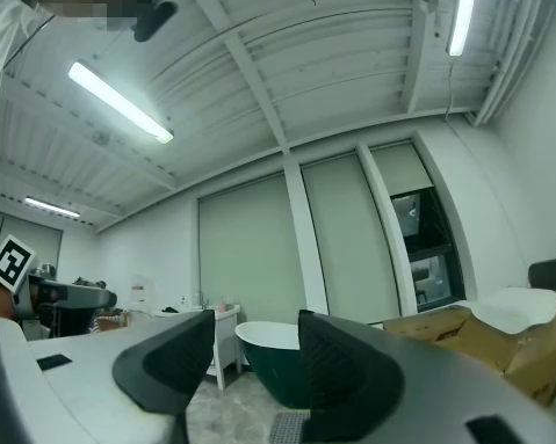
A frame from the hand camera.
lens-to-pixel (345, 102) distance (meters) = 1.82
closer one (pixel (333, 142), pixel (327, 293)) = pixel (327, 293)
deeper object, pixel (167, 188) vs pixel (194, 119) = pixel (167, 188)
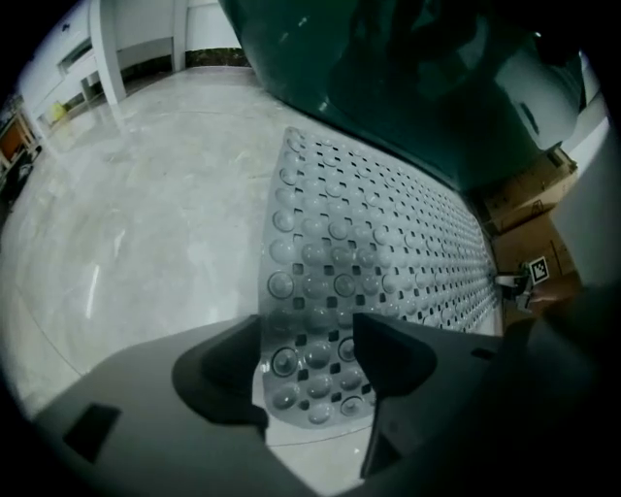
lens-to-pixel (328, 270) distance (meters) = 0.11
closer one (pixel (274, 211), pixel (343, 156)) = pixel (274, 211)
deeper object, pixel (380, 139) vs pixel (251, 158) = pixel (380, 139)
